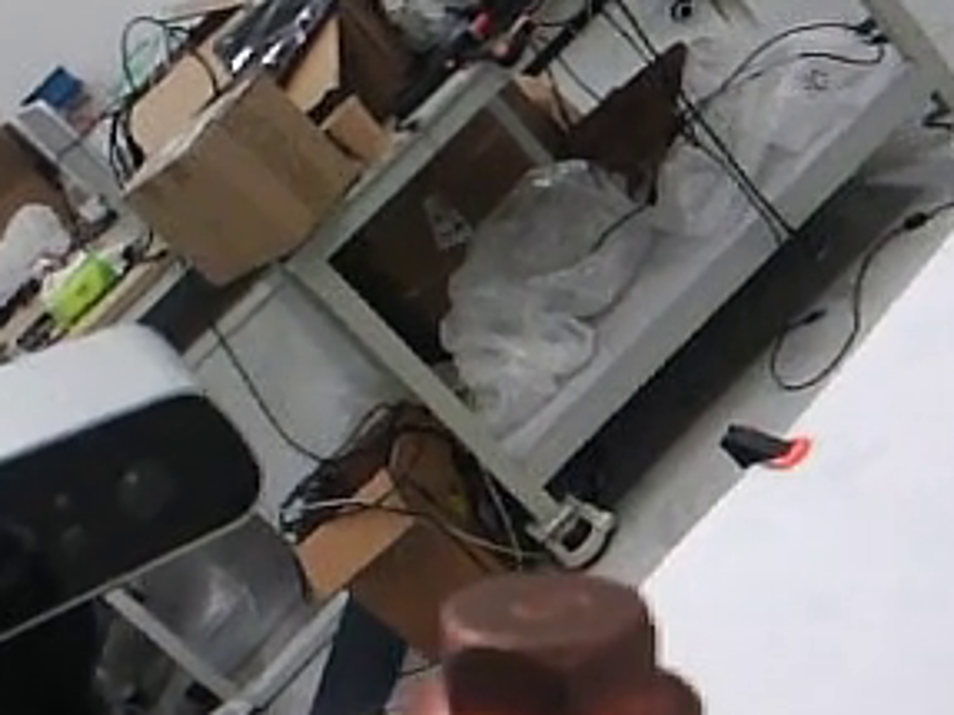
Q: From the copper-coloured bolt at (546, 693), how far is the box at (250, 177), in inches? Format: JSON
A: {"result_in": 86.5}
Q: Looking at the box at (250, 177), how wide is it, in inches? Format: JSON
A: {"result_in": 10.8}
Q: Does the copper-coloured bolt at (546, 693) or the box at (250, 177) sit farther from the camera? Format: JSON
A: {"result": "box"}
